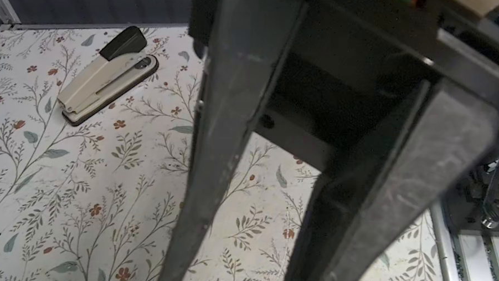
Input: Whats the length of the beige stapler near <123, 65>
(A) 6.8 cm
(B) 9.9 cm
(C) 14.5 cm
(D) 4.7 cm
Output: (C) 14.5 cm
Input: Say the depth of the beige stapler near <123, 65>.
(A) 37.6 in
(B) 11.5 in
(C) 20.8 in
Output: (C) 20.8 in
